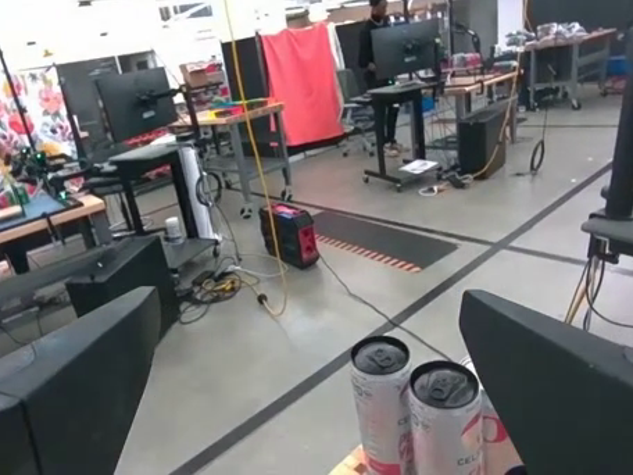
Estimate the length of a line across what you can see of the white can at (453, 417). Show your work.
Physical size ≈ 5.3 cm
Edges: (411, 420), (480, 416)
Size in the image = sqrt((480 - 411)^2 + (420 - 416)^2) = 69 px
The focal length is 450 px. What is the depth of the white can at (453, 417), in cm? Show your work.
Distance from the camera = focal length * physical size / size in the image = 450 * 5.3 / 69 = 34.6 cm
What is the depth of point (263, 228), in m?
3.519
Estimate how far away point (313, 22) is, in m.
5.638
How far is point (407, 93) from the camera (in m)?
4.044
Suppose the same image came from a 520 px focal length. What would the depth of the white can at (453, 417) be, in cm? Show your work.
Distance from the camera = focal length * physical size / size in the image = 520 * 5.3 / 69 = 39.9 cm
